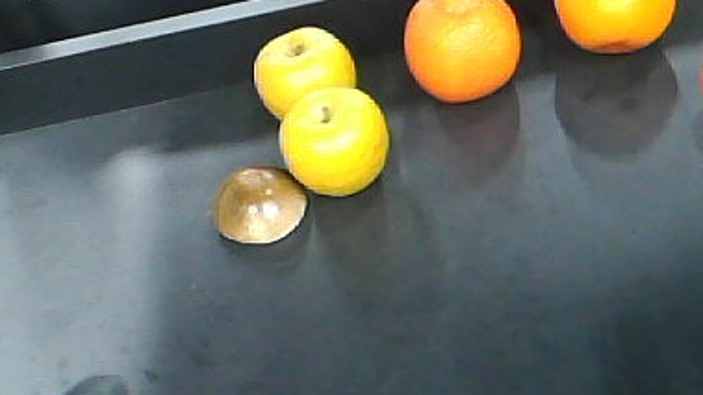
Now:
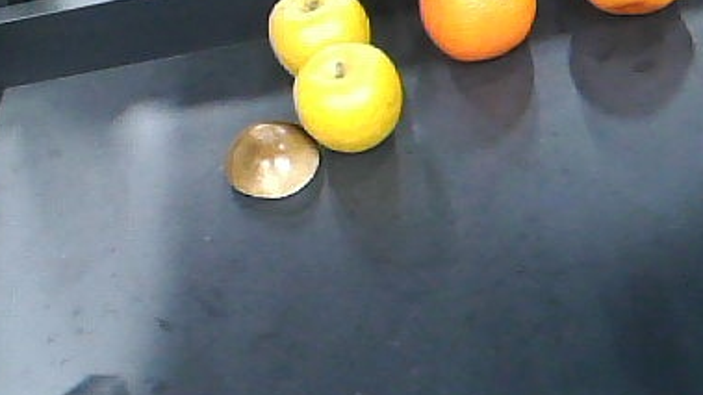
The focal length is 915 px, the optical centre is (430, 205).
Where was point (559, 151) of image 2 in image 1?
[546, 191]
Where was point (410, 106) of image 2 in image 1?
[397, 148]
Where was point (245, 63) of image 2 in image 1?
[232, 108]
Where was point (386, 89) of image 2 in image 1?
[372, 133]
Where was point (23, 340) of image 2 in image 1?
[8, 394]
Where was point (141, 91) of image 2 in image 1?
[128, 138]
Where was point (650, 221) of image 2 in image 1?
[638, 261]
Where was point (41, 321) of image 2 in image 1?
[27, 374]
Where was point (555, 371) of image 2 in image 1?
out of view
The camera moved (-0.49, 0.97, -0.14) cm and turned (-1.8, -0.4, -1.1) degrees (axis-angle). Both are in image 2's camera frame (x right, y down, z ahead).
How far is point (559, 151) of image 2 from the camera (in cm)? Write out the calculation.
Match in image 1: (546, 191)
Lens distortion: small
With the camera's turn undone = (546, 191) rotated by (1.8, 0.4, 1.1) degrees = (553, 164)
Parallax in y = 164 − 151 = 13 px
Pixels from centre = 164 − 205 = -41 px
Depth = (focal length × move down − pixels from centre × move ahead) / parallax = (915 × 0.97 − (-41) × (-0.14)) / 13 = (887.55 − 5.74) / 13 = 881.81 / 13 = 67.8 cm
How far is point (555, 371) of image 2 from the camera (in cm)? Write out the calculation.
Match in image 1: out of view, so can't triangulate
Estimated depth ≈ 55.4 cm
